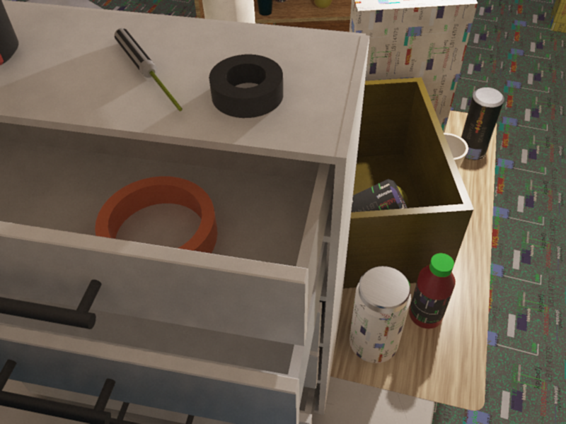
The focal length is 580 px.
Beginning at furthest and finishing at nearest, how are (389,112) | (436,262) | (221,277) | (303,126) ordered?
(389,112) > (436,262) > (303,126) > (221,277)

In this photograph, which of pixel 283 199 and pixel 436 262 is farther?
pixel 436 262

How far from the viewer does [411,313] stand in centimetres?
86.0

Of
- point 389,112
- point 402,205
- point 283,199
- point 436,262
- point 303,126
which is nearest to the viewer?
point 303,126

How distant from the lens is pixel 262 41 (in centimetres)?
51.9

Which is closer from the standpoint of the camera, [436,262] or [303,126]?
[303,126]

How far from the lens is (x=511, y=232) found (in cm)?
173.8

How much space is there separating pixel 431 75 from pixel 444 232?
32.7 centimetres

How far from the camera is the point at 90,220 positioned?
502 millimetres

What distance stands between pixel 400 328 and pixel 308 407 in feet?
0.526

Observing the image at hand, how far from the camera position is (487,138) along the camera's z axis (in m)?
1.043

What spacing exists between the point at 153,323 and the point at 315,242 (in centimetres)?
20.9

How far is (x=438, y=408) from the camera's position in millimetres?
1388

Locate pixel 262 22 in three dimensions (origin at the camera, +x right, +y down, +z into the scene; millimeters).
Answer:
(-79, -715, 2173)

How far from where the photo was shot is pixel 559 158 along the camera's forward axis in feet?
6.369

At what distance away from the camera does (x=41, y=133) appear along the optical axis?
0.553 meters

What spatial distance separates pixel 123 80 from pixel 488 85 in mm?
1994

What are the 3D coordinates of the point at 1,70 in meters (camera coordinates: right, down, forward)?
(-0.243, -0.122, 0.497)

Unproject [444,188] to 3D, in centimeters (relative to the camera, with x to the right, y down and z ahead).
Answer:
(24.3, -3.6, 86.8)

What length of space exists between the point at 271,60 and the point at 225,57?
56 millimetres

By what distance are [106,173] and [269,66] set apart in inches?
7.52

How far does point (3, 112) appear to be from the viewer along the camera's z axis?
459 millimetres

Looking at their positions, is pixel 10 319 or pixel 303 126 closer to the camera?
pixel 303 126
